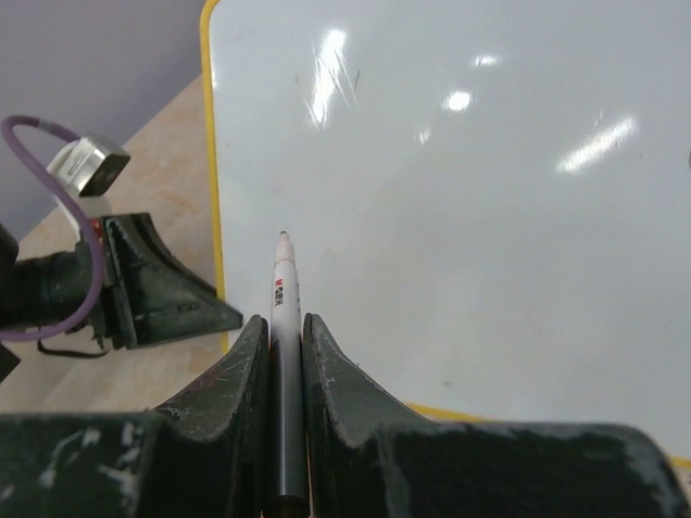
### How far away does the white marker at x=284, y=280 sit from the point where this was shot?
16 cm.

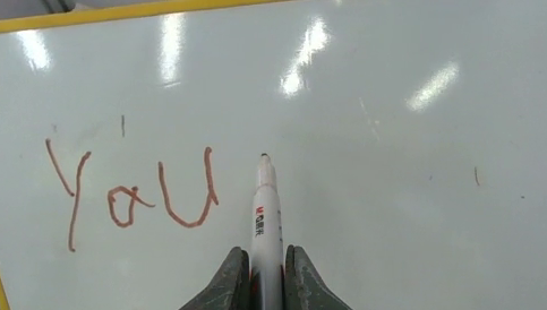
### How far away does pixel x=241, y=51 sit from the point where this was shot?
24 cm.

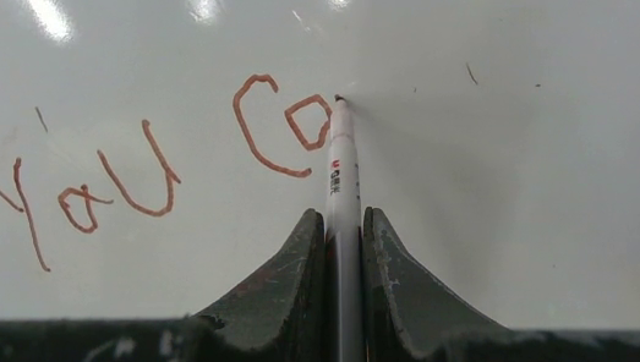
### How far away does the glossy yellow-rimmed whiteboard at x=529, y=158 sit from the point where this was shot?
20 cm.

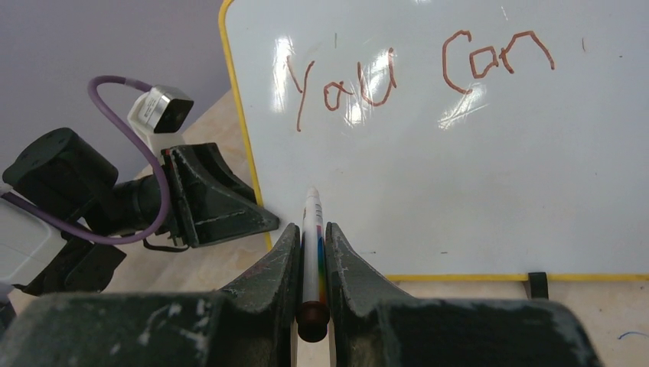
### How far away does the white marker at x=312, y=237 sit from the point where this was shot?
13 cm.

